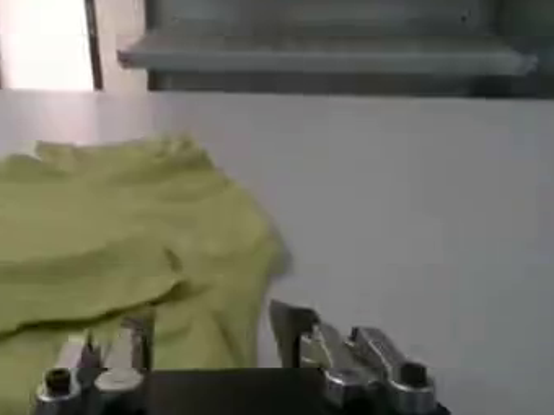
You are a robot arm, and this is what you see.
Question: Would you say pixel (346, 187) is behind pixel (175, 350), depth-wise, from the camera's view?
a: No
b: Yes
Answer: b

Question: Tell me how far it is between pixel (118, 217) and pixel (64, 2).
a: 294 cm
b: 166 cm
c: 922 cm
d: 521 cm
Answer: b

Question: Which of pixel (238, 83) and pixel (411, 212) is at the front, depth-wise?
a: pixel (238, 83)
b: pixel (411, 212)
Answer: b

